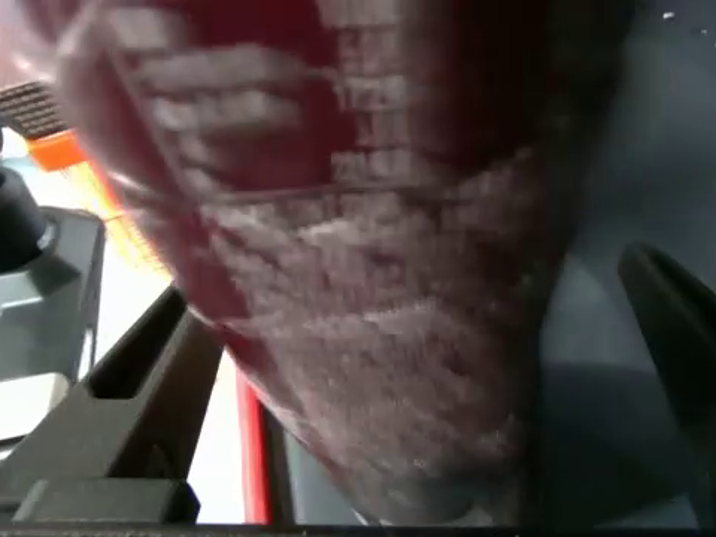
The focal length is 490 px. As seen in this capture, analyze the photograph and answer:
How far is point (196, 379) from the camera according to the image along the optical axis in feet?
0.320

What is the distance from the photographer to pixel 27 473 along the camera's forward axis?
0.070 metres

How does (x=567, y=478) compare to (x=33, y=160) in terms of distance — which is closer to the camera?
(x=567, y=478)

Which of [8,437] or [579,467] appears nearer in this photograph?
[579,467]

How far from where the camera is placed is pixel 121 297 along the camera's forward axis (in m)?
0.470

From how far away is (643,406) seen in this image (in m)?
0.178

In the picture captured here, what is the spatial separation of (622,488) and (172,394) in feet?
0.510

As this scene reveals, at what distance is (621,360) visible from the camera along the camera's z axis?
0.626 feet

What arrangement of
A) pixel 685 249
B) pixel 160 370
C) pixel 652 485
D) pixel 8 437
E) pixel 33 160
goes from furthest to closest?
1. pixel 33 160
2. pixel 8 437
3. pixel 685 249
4. pixel 652 485
5. pixel 160 370

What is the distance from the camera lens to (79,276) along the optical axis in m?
0.458

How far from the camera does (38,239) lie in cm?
45.6

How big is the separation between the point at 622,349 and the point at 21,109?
27.73 inches

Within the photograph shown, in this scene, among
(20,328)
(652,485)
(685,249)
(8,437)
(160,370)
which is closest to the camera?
(160,370)

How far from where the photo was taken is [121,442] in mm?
73

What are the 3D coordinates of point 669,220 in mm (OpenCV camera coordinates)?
(156, -24, 230)

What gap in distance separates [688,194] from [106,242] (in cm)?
50.4

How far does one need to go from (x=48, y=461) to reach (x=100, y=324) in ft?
1.390

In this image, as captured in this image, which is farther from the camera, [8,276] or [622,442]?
[8,276]

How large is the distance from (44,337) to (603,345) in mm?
415

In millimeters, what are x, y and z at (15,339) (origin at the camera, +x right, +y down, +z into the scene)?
(-271, 56, 410)

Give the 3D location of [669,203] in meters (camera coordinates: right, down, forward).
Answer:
(0.161, -0.034, 0.237)

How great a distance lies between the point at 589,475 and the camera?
167mm
